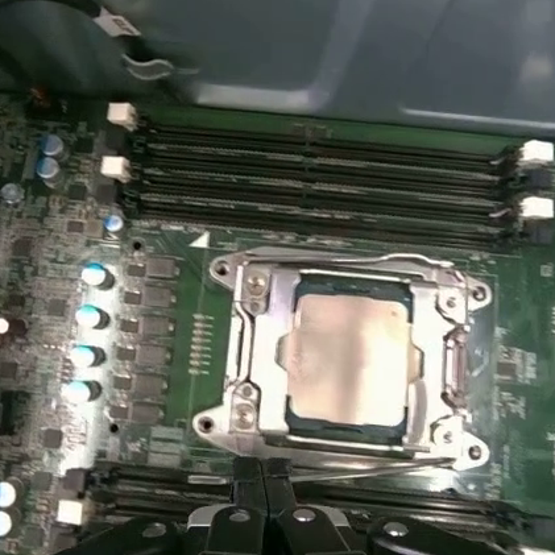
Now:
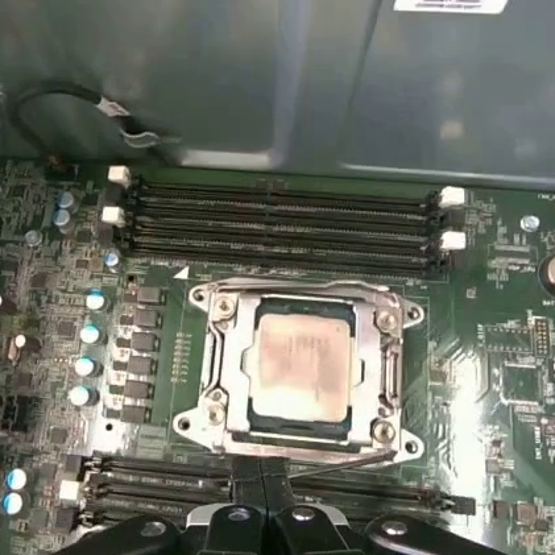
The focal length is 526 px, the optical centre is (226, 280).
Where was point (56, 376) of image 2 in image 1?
[46, 366]
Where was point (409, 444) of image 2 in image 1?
[472, 450]
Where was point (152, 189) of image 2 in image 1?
[162, 133]
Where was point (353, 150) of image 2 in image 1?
[420, 91]
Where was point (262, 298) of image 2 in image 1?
[302, 274]
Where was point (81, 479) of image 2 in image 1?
[83, 496]
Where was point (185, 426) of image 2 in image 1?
[207, 427]
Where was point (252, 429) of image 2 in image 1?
[290, 432]
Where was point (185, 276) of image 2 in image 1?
[204, 244]
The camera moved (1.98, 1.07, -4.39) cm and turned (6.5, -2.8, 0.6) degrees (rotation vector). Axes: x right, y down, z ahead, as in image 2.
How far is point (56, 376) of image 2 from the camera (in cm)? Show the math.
In image 1: (46, 366)
Lens distortion: small
Corrected for the turn = (46, 366) rotated by (-6.5, 2.8, -0.6) degrees = (71, 429)
Shift in y = 429 − 376 = 53 px
Pixels from centre = 429 − 280 = 149 px
Depth = (focal length × move down − pixels from centre × move ahead) / shift = (526 × 1.07 − 149 × (-4.39)) / 53 = (562.82 − (-654.11)) / 53 = 1216.93 / 53 = 23.0 cm
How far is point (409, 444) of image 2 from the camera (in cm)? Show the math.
In image 1: (472, 450)
Lens distortion: small
Corrected for the turn = (472, 450) rotated by (-6.5, 2.8, -0.6) degrees = (518, 521)
Shift in x = 518 − 409 = 109 px
Pixels from centre = 518 − 226 = 292 px
Depth = (focal length × move right − pixels from centre × move ahead) / shift = (526 × 1.98 − 292 × (-4.39)) / 109 = (1041.48 − (-1281.88)) / 109 = 2323.36 / 109 = 21.3 cm
